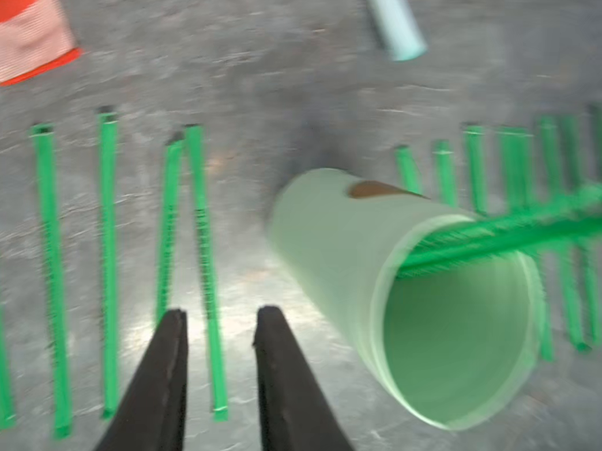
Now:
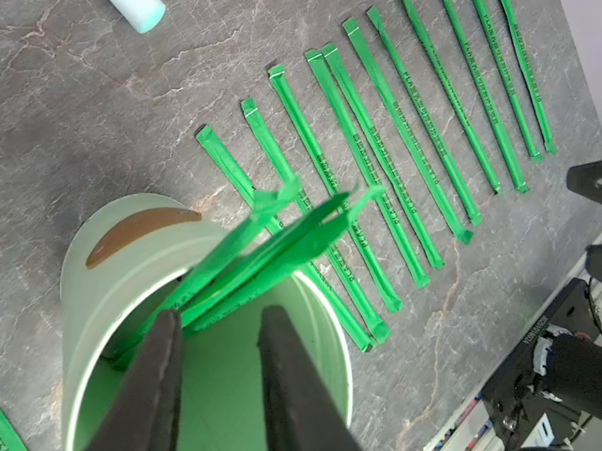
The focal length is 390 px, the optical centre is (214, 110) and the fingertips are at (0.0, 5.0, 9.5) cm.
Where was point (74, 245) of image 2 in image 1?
[300, 184]
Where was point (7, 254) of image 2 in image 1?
[253, 169]
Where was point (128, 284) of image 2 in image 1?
[409, 216]
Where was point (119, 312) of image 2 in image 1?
[404, 231]
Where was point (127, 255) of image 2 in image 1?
[391, 200]
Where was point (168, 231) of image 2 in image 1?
[422, 198]
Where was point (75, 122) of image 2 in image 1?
[322, 102]
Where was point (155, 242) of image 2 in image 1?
[411, 200]
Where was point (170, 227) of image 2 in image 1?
[421, 197]
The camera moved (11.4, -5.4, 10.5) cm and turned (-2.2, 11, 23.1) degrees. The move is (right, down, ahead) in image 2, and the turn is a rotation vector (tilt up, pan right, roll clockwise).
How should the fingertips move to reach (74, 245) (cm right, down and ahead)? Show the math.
In image 1: (300, 184)
Lens distortion: small
Corrected for the turn = (300, 184) rotated by (2.2, -11, -23.1) degrees = (244, 143)
Parallax in x = 244 − 74 = 170 px
Pixels from centre = 244 − 214 = 30 px
Depth = (focal length × move right − pixels from centre × move ahead) ÷ parallax = (390 × 11.4 − 30 × 10.5) ÷ 170 = (4446 − 315) ÷ 170 = 4131 ÷ 170 = 24.3 cm
Right of the camera ≈ -8.7 cm
Down from the camera ≈ 8.0 cm
From the fingertips = (right, down, depth) − fingertips = (-8.7, 8.0, 24.3) − (0.0, 5.0, 9.5) = (-8.7, 3.0, 14.8) cm
Between the fingers? no
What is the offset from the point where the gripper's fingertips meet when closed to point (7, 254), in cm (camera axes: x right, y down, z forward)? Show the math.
In image 1: (253, 169)
Lens distortion: small
Corrected for the turn = (253, 169) rotated by (2.2, -11, -23.1) degrees = (197, 149)
Parallax in x = 197 − 7 = 190 px
Pixels from centre = 197 − 214 = -17 px
Depth = (focal length × move right − pixels from centre × move ahead) ÷ parallax = (390 × 11.4 − (-17) × 10.5) ÷ 190 = (4446 − (-178.5)) ÷ 190 = 4624.5 ÷ 190 = 24.3 cm
Right of the camera ≈ -12.9 cm
Down from the camera ≈ 8.5 cm
From the fingertips = (right, down, depth) − fingertips = (-12.9, 8.5, 24.3) − (0.0, 5.0, 9.5) = (-12.9, 3.5, 14.8) cm
Between the fingers? no
